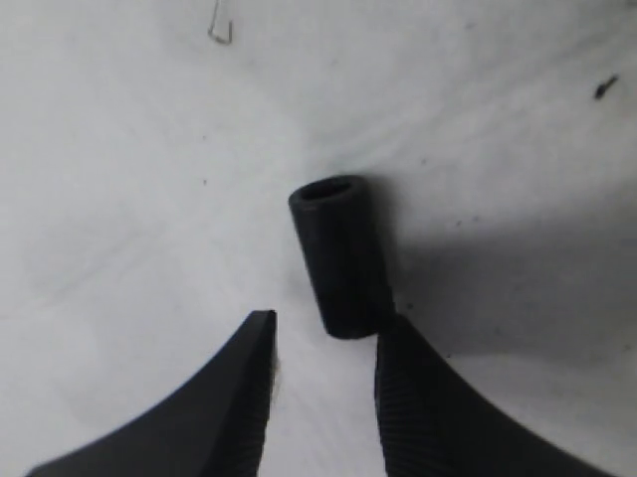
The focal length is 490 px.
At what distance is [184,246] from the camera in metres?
0.154

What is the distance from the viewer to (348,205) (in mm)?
103

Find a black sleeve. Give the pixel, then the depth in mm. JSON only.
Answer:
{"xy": [338, 253], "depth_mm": 106}

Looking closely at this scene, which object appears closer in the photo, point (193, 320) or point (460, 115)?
point (460, 115)

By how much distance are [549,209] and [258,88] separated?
0.069 metres

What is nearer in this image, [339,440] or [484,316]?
[484,316]

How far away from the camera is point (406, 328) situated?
10.7 cm

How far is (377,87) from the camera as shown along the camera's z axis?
101 mm

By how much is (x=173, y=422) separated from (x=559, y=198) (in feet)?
0.252

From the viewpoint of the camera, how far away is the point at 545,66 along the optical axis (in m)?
0.084

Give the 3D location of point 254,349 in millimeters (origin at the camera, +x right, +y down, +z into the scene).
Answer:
(-13, 25, 94)

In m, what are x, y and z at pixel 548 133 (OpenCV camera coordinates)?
(0.041, -0.015, 0.089)

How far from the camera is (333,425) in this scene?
155mm

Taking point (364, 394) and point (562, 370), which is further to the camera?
point (364, 394)

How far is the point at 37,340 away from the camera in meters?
0.241

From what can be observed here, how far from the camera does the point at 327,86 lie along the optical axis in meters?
0.106

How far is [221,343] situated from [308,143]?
0.085 metres
